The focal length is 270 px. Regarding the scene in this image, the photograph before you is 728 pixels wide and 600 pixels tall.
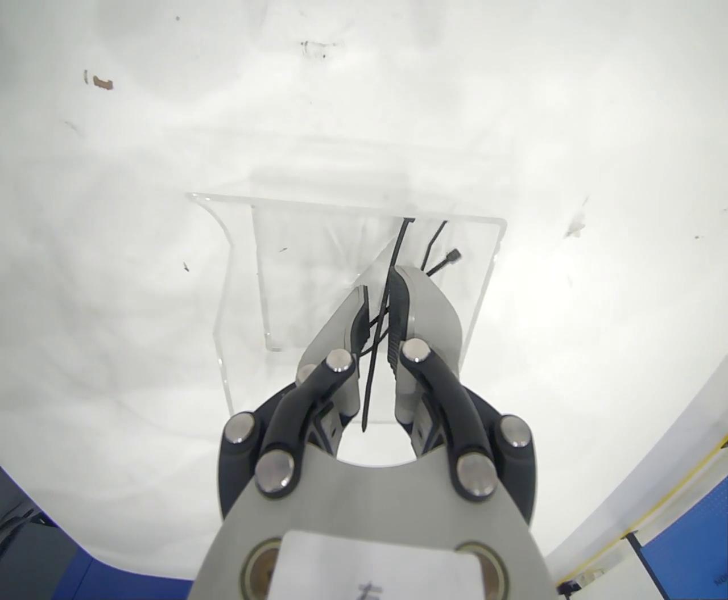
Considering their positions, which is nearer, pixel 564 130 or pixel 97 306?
pixel 564 130

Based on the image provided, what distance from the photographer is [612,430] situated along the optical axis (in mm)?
194

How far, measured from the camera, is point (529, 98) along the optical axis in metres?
0.096

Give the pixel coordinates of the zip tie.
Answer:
[399,244]

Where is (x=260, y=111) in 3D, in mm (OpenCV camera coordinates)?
(-39, -63, 94)

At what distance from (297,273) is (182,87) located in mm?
80

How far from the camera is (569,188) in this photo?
11.1cm

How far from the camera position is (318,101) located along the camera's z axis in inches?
3.70

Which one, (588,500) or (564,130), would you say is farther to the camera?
(588,500)

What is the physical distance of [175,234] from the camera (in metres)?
0.112

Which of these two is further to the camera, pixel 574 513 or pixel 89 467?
pixel 574 513

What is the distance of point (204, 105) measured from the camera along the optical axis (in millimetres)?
92

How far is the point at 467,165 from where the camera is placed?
106 mm

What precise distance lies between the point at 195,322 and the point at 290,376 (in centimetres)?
5.8

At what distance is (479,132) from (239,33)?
90 mm

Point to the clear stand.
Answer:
(318, 228)

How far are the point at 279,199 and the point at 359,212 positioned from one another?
0.107ft

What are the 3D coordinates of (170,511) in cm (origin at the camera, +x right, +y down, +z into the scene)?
(-17.8, 20.1, 22.1)

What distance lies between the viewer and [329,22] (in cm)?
8.3
